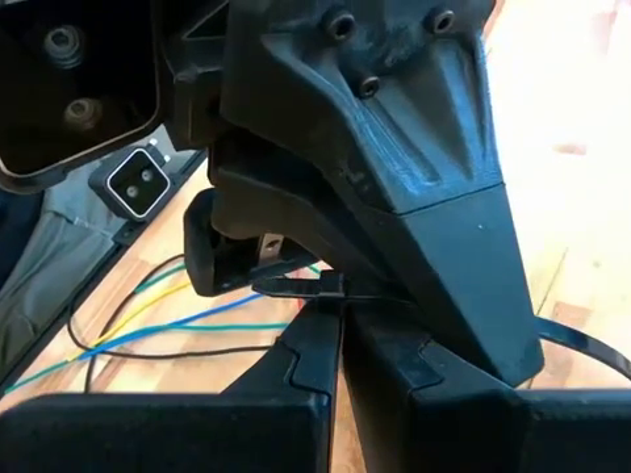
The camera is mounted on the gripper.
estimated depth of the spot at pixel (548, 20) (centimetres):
34.8
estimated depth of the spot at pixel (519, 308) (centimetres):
8.1
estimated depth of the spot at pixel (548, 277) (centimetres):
21.4
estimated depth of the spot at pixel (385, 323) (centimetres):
8.0
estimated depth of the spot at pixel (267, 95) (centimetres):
8.0
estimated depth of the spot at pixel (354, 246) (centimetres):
9.2
